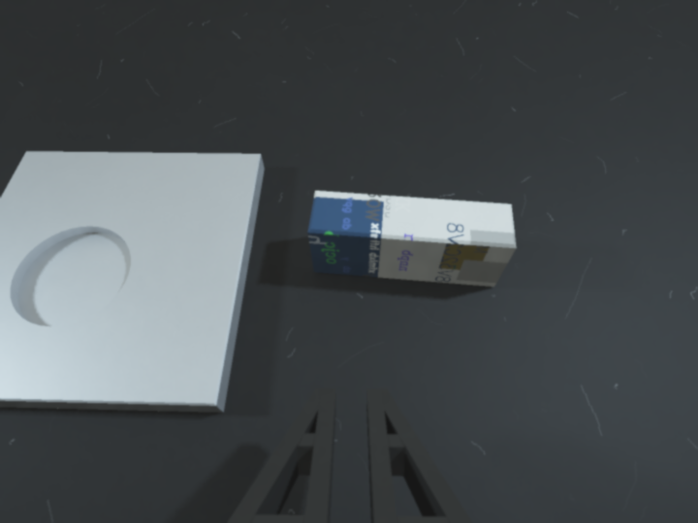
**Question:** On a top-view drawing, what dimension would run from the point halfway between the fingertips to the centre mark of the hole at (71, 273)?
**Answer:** 0.100 m

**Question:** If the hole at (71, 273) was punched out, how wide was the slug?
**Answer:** 0.037 m

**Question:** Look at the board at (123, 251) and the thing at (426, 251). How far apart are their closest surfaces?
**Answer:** 0.023 m

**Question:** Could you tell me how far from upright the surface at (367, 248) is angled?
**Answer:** 0°

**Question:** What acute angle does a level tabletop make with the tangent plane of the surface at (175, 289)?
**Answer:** 0°

